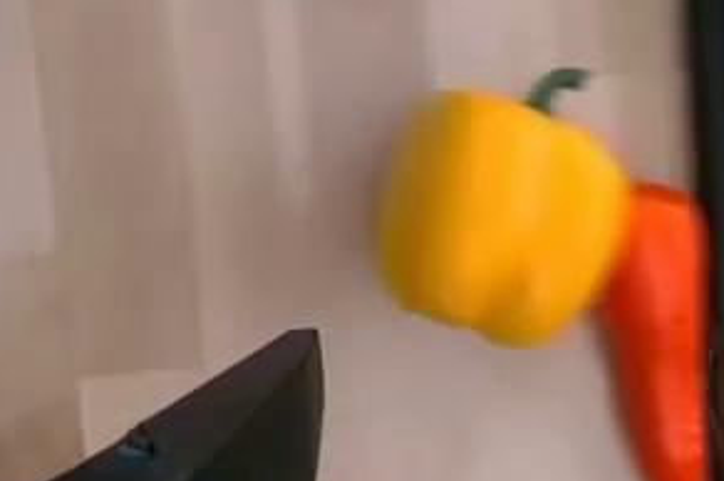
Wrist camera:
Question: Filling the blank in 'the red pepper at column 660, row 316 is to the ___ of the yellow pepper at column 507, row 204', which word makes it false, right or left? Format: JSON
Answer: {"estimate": "left"}

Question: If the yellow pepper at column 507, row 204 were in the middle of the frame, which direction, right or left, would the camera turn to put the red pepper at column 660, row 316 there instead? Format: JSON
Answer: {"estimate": "right"}

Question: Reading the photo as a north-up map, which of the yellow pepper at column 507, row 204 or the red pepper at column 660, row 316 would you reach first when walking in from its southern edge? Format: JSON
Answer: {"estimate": "the red pepper"}

